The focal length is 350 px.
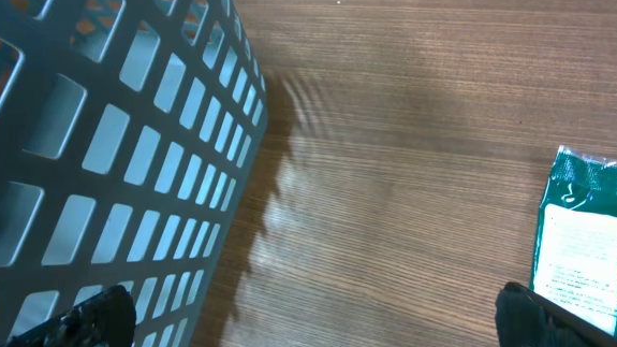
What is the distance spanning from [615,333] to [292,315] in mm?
229

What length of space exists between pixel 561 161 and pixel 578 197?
0.097 feet

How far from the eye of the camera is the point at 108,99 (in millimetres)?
155

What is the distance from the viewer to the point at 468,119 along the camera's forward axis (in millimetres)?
297

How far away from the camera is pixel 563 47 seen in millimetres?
293

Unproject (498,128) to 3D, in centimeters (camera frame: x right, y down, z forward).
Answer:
(16.0, -3.8, 28.9)

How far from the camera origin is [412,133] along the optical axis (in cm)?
30.6

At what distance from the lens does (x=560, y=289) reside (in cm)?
23.7

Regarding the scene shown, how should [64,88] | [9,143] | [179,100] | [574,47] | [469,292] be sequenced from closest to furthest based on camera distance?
[9,143] → [179,100] → [469,292] → [574,47] → [64,88]

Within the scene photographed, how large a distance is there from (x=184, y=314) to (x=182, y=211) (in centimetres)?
8.8

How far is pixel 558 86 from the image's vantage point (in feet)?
0.937

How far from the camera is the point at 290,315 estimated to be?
0.953 feet

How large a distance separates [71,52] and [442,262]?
0.877ft

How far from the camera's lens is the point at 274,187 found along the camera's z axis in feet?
1.064

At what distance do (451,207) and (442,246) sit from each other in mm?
32

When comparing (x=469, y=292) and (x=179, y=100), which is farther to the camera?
(x=469, y=292)

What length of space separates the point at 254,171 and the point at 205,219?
8.0 cm

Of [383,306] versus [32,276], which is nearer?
[32,276]

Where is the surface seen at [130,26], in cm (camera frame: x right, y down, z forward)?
(-8.0, -6.6, 15.8)

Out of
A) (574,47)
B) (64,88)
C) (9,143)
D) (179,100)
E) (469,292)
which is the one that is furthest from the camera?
(64,88)

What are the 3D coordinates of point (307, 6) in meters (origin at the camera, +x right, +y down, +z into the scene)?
(-0.001, -0.175, 0.369)

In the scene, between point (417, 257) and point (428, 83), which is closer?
point (417, 257)

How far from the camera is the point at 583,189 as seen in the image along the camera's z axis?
0.832 feet
